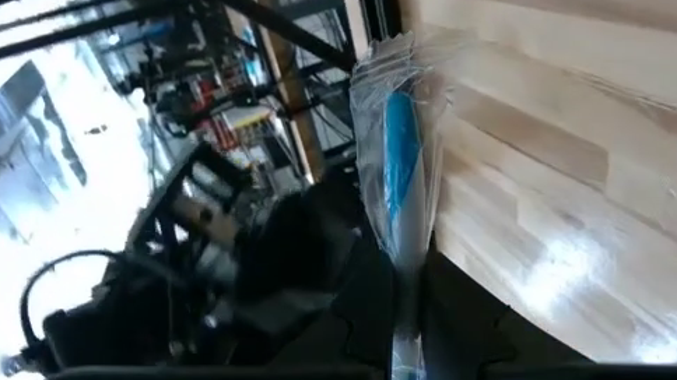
[request] Compute the depth of the surface at (639, 71) in camera coordinates.
1) 260 millimeters
2) 153 millimeters
[reply] 1
[request] Is the distance from the camera to the surface at (495, 134) smaller than the distance from the camera to the surface at (358, 37)?
1) No
2) Yes
[reply] 2
[request] Is the surface at (670, 70) nearer the camera than the surface at (423, 266), or is it the reverse?
1) the surface at (670, 70)
2) the surface at (423, 266)
[reply] 2
[request] How far away does the surface at (51, 203) sit from the point where this was shot?
1) 2951 millimeters
2) 4428 millimeters
[reply] 2
[request] Estimate the distance between the camera and the surface at (480, 152).
1) 297 millimeters
2) 183 millimeters
3) 481 millimeters
4) 113 millimeters
[reply] 3
[request] If I drew a straight line from the surface at (51, 203) to the surface at (480, 152), how long would it be?
1) 4871 millimeters
2) 7691 millimeters
3) 12143 millimeters
[reply] 1
